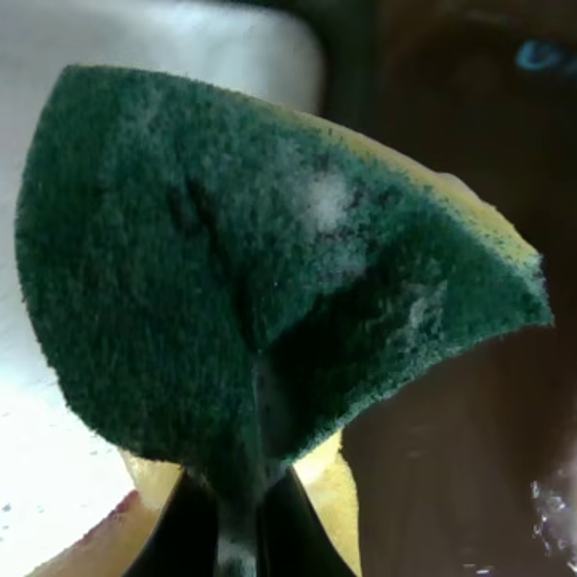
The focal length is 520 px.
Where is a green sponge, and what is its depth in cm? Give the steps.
Pixel: (262, 266)
Edges: (182, 463), (337, 127)
Apparent span = sqrt((337 - 182)^2 + (463 - 127)^2) = 370 px
Real span ≈ 5.6 cm
Depth = focal length * real span / apparent span = 520 * 5.6 / 370 = 7.9 cm
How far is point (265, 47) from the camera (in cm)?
17.7
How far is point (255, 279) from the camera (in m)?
0.077
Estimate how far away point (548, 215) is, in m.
0.202
